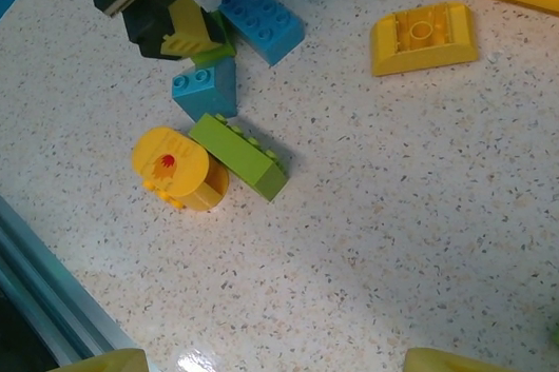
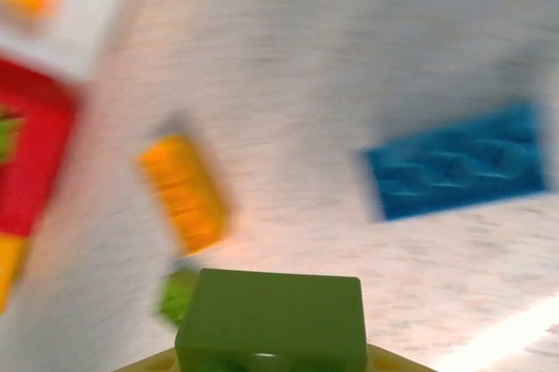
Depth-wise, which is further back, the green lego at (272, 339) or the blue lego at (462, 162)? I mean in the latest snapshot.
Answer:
blue lego
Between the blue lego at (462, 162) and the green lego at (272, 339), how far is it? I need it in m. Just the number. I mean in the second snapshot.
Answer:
0.115
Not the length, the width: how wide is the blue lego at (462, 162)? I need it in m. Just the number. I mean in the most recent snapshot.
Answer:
0.031
